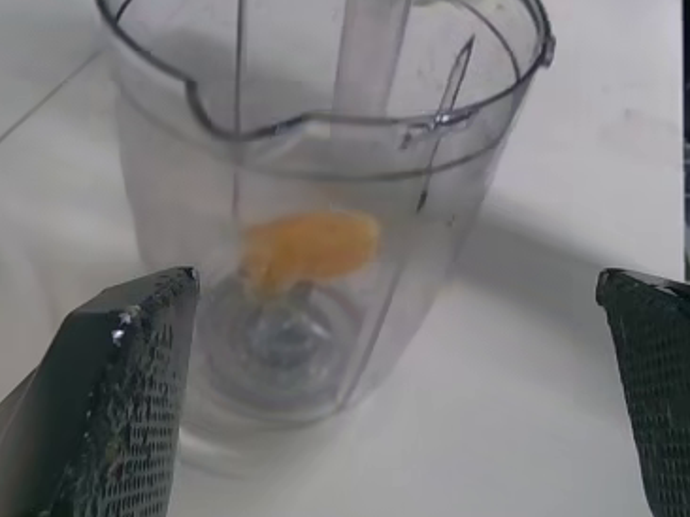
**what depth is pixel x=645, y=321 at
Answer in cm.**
approx. 9.1 centimetres

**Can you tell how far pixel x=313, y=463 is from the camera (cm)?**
approx. 29.7 centimetres

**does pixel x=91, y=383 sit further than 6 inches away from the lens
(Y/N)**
N

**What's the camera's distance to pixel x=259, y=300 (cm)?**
approx. 23.4 centimetres

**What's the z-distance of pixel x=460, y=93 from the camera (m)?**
approx. 0.241 metres

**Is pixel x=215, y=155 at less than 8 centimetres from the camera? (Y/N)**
N

